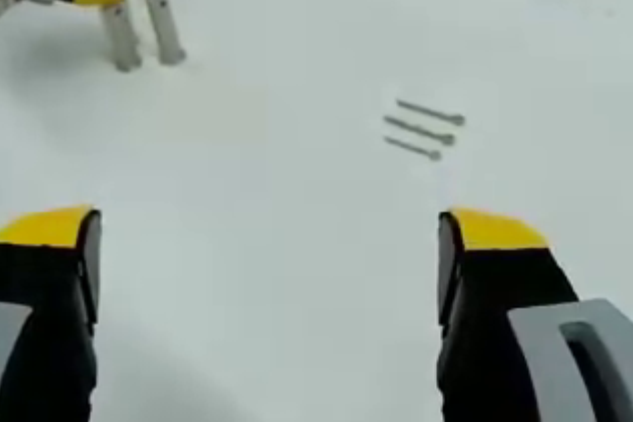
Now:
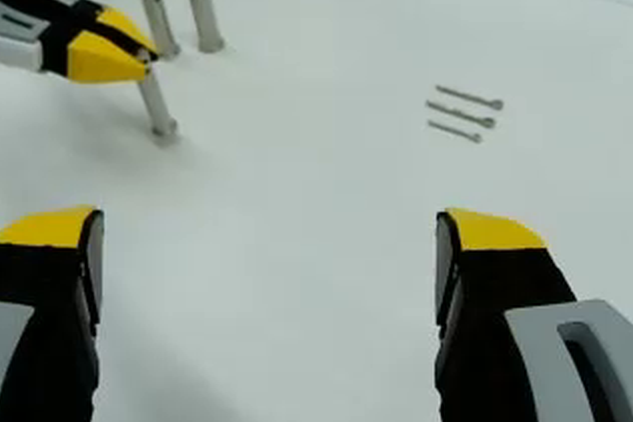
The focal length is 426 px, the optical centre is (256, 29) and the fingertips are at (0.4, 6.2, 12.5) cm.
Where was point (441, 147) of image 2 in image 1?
[399, 163]
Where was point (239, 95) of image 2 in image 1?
[202, 105]
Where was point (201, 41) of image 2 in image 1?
[161, 52]
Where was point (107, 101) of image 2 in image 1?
[75, 108]
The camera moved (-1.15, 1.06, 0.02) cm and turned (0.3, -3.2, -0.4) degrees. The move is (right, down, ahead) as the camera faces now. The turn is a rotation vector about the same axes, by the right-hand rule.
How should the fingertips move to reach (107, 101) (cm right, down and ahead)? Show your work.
Same point in image 1: (75, 108)
Lens distortion: too large to triangulate
Depth by eye ≈ 34.3 cm
Right of the camera ≈ -12.7 cm
Down from the camera ≈ 6.1 cm
Offset = (right, down, depth) − fingertips = (-12.7, 6.1, 34.3) − (0.4, 6.2, 12.5) = (-13.1, -0.1, 21.8) cm
If I closed now, would that point be between the fingertips? no
